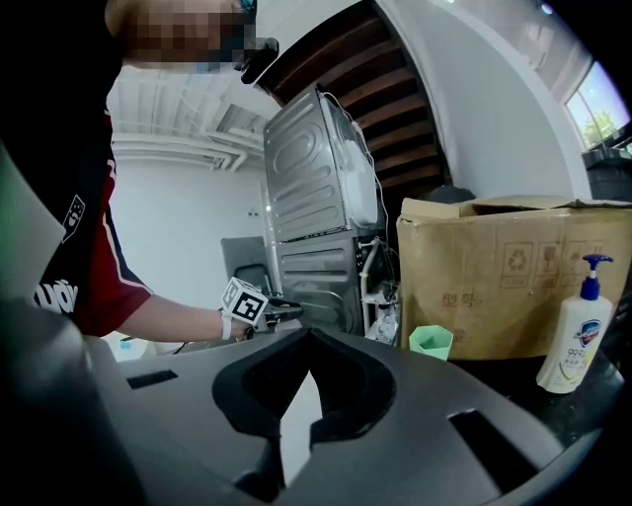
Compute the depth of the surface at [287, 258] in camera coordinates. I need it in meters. ~0.812 m
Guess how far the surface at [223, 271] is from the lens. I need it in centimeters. ~180.6 cm
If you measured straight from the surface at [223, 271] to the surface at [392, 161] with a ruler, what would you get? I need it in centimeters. ~251.6 cm
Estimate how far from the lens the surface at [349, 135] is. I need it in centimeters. ~68.0 cm
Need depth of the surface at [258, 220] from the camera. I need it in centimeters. ~227.0 cm
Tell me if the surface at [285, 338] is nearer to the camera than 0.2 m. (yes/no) yes
